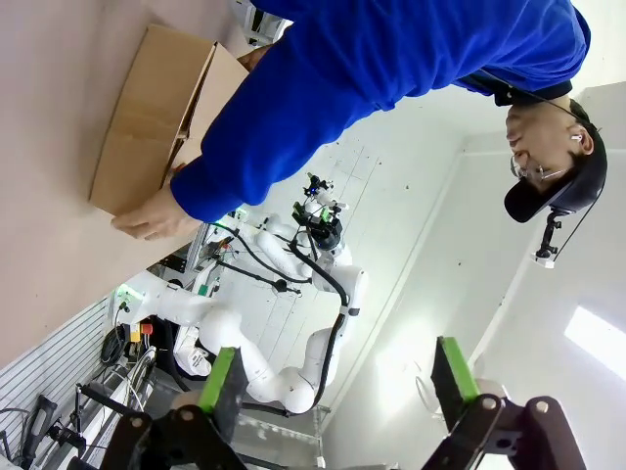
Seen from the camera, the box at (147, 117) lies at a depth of 38.2 centimetres.
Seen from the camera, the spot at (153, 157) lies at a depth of 39.4 centimetres.
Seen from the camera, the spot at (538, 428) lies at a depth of 7.6 centimetres.
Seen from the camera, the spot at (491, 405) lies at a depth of 8.7 centimetres.
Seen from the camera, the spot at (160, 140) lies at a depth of 38.9 centimetres.
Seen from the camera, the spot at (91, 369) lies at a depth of 87.1 centimetres.
